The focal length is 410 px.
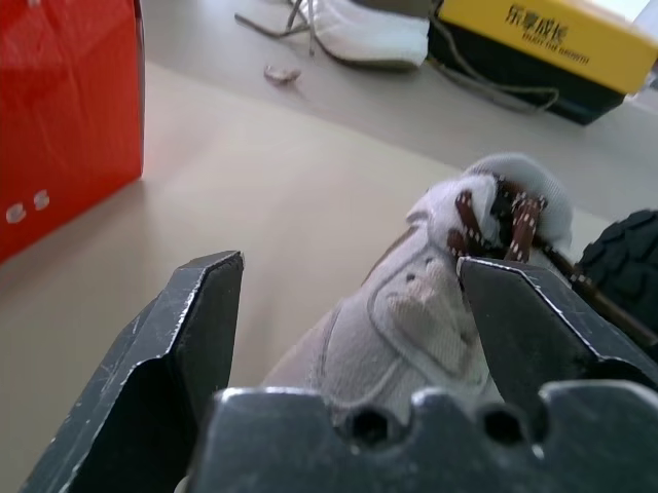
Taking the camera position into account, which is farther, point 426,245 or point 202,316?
point 426,245

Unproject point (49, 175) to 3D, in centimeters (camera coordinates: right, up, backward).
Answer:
(-9.1, 2.4, -13.3)

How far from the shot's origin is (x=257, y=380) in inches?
4.68

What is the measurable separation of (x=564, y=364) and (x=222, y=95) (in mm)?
211

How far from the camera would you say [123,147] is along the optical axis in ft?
0.511

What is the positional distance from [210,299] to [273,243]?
87 mm

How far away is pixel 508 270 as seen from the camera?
8.3cm

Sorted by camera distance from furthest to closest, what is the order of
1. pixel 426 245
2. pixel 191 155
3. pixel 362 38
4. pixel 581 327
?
pixel 362 38
pixel 191 155
pixel 426 245
pixel 581 327

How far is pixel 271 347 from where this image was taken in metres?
0.127

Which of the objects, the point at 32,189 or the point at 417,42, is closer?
the point at 32,189

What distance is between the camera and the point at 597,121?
1.295ft

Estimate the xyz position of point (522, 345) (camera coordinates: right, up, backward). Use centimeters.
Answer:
(3.8, -1.9, -7.7)

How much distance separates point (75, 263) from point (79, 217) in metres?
0.022

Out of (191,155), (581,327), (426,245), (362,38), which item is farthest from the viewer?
(362,38)

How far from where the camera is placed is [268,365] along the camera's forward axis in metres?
0.123

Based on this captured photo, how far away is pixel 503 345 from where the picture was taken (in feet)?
0.278

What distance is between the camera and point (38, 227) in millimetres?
138

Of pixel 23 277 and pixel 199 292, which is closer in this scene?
pixel 199 292

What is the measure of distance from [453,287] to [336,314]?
3.6cm

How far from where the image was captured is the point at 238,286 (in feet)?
0.334

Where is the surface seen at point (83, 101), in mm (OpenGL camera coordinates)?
(-77, 47, -129)

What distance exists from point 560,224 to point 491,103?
0.234 m

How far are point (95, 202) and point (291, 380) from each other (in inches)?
4.10
